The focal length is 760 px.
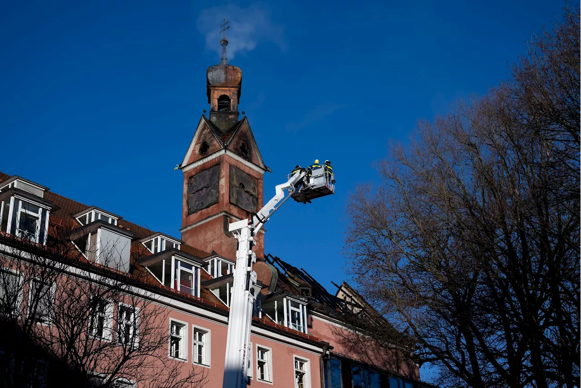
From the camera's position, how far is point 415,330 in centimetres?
3020

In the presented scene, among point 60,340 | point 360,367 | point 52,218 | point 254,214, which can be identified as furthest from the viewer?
point 360,367

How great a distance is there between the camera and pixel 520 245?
86.5 feet

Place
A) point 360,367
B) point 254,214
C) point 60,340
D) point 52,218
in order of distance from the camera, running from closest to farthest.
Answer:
point 60,340, point 254,214, point 52,218, point 360,367

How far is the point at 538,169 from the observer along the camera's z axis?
25.8 m

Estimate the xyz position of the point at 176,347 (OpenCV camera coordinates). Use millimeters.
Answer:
(-4035, 5415, 26688)

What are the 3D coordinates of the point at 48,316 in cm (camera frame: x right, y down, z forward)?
(-570, 289, 1780)

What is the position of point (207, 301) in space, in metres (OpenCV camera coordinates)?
(-3.17, 4.11, 28.89)

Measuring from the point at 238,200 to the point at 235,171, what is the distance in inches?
71.8

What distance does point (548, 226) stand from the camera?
24.3m

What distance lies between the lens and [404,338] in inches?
1208

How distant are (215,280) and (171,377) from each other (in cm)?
749

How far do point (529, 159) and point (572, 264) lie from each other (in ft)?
14.2

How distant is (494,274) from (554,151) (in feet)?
22.0

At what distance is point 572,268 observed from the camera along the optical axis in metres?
23.6

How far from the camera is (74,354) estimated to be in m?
17.6

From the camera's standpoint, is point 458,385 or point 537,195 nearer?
point 537,195

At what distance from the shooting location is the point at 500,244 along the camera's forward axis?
26.9m

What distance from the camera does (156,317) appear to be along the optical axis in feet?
86.3

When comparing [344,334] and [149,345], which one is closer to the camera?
[149,345]

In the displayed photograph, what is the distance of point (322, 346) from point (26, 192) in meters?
14.8

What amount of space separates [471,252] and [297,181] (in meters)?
8.37

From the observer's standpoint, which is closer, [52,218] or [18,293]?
[18,293]
